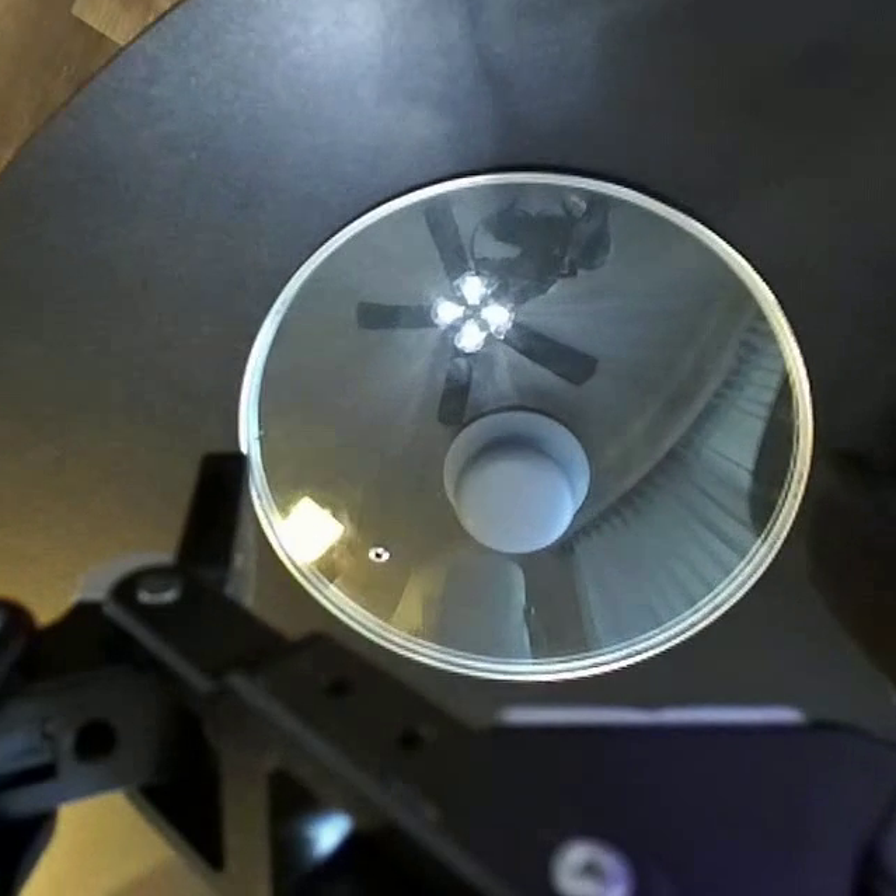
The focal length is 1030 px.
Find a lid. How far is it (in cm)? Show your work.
Position in the image: (525, 382)
Edge pixels: (240, 426), (809, 426)
Size in the image = 809 - 240 = 569 px
True size: about 27.0 cm
Depth = focal length * true size / size in the image = 1030 * 27.0 / 569 = 48.9 cm
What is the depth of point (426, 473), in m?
0.518
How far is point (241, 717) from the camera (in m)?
0.092
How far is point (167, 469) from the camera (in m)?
0.544
